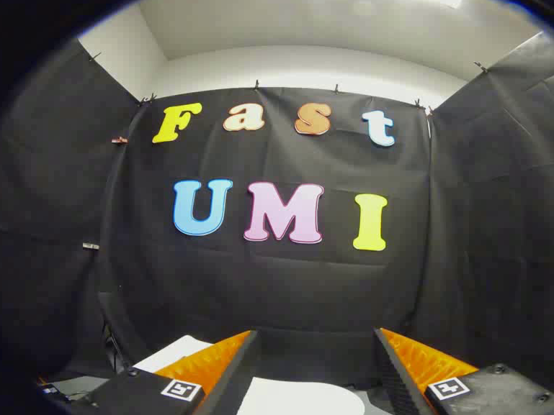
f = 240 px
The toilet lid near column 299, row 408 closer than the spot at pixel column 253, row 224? yep
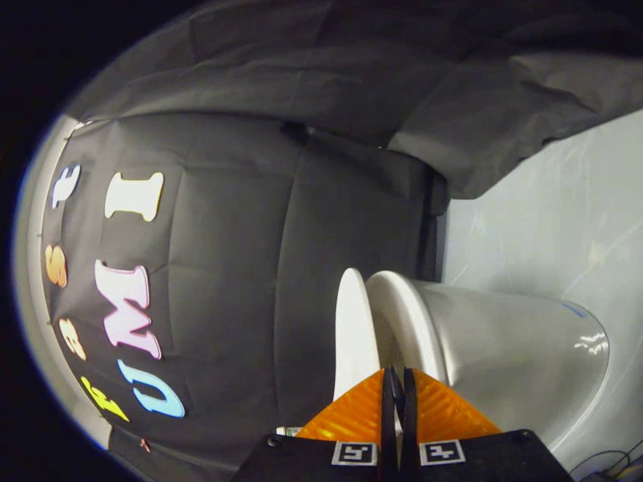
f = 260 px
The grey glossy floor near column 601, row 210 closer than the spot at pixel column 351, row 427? nope
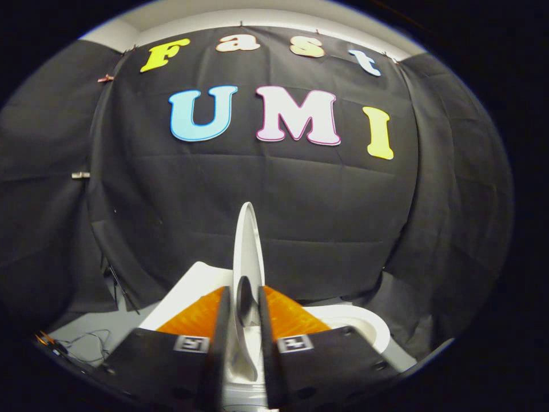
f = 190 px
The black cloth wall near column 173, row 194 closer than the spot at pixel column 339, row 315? nope
